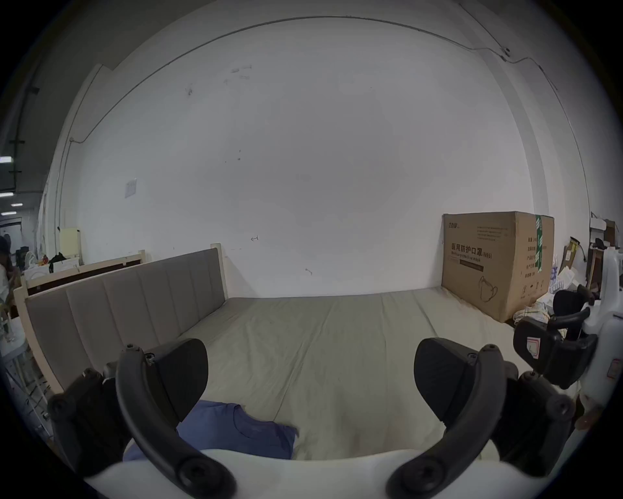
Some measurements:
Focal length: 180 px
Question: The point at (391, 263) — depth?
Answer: 108.7 centimetres

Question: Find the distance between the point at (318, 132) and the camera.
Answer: 100.9 centimetres

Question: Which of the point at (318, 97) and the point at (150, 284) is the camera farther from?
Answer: the point at (318, 97)

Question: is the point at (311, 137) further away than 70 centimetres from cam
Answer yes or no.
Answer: yes

